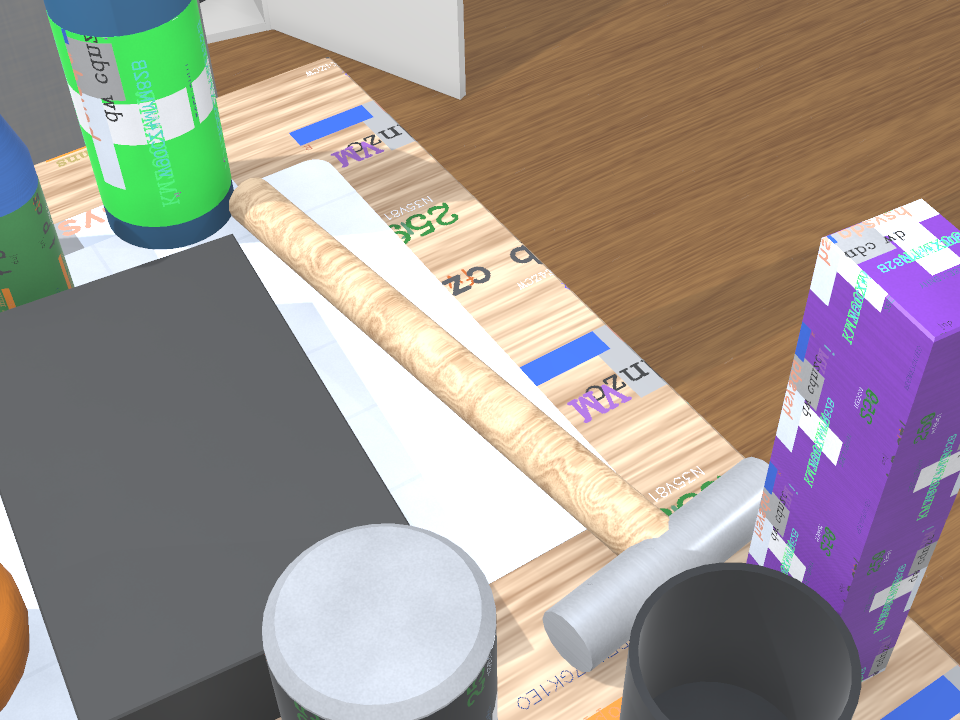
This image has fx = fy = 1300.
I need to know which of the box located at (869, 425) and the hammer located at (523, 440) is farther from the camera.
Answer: The hammer
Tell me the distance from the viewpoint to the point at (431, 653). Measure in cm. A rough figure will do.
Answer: 35 cm
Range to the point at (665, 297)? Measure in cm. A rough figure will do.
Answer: 155 cm
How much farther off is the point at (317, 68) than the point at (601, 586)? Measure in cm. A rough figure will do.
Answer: 28 cm
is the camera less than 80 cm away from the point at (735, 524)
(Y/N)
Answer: Y
